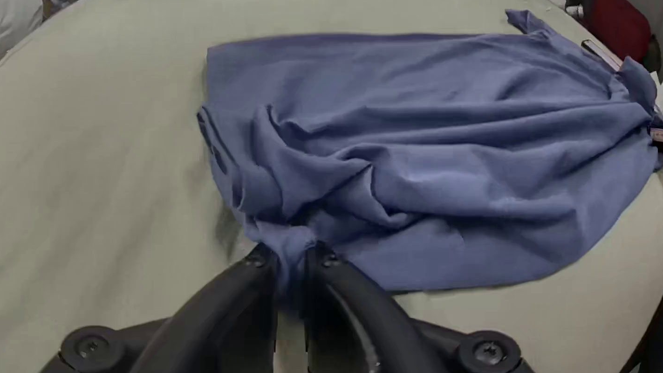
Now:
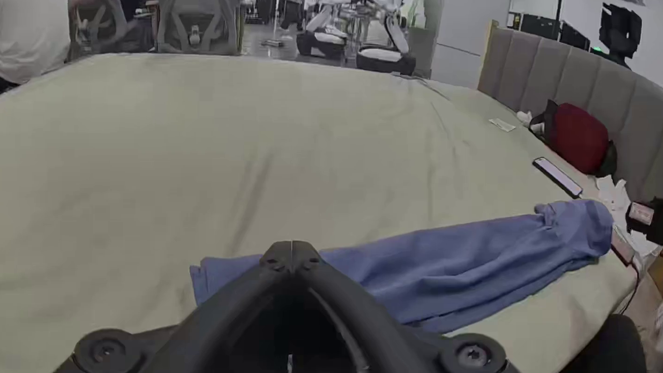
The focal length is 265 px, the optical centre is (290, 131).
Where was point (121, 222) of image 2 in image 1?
[79, 165]
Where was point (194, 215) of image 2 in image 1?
[175, 129]
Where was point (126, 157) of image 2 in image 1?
[92, 83]
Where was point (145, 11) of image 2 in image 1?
out of view
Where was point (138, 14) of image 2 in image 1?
out of view
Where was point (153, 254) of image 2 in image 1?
[117, 202]
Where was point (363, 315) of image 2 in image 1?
on the gripper
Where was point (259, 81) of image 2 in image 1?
out of view
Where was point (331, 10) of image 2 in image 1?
out of view
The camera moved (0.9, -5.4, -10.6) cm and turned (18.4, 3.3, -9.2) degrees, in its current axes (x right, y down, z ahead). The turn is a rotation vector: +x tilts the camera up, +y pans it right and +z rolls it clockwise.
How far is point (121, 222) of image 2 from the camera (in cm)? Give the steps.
Same point in image 1: (79, 165)
Lens distortion: too large to triangulate
Depth by eye ≈ 25.0 cm
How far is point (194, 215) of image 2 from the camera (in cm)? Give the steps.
Same point in image 1: (175, 129)
Lens distortion: too large to triangulate
Depth by eye ≈ 28.2 cm
